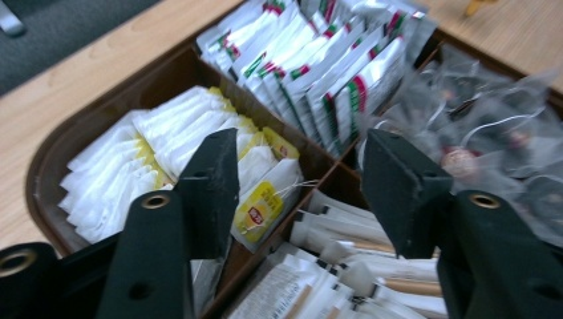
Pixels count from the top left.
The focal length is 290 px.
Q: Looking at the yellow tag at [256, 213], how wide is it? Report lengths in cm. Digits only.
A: 3.0
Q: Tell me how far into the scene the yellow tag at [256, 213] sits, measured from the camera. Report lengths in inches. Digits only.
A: 6.7
